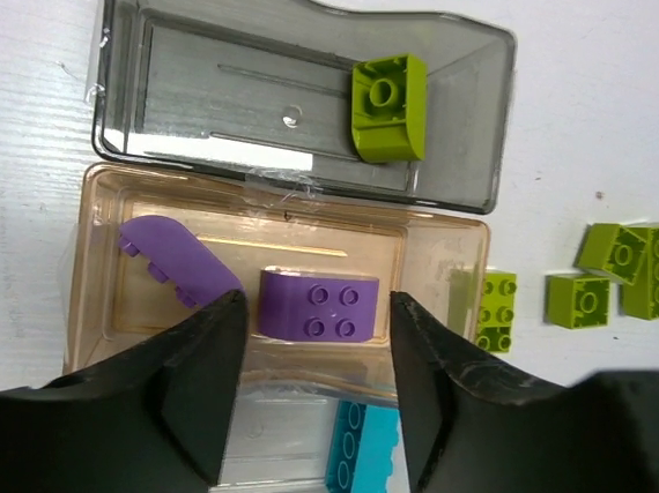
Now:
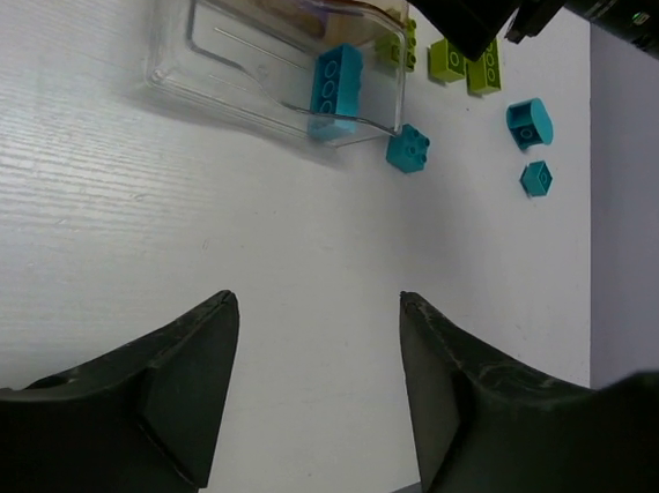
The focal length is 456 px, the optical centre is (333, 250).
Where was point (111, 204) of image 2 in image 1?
out of view
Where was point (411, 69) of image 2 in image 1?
[503, 350]
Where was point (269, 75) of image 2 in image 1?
[267, 429]
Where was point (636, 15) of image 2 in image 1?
moved
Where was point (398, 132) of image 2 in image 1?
out of view
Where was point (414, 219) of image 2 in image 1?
out of view
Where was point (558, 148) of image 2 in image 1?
out of view
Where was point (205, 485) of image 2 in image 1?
on the gripper
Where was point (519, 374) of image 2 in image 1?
on the gripper
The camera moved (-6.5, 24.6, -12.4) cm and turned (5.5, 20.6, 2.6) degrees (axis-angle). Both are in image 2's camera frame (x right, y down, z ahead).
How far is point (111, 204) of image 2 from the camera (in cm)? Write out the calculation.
In image 1: out of view, so can't triangulate
Depth ≈ 25.5 cm
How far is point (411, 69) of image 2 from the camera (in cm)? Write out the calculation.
In image 1: (503, 350)
Lens distortion: small
With the camera's turn undone = (503, 350) rotated by (-5.5, -20.6, -2.6) degrees = (339, 385)
Shift in y = 385 - 69 = 316 px
Pixels from centre = 385 - 250 = 135 px
Depth = (focal length * move down - pixels from centre * move ahead) / shift = (456 * 24.6 - 135 * (-12.4)) / 316 = (11217.6 - (-1674)) / 316 = 12891.6 / 316 = 40.8 cm
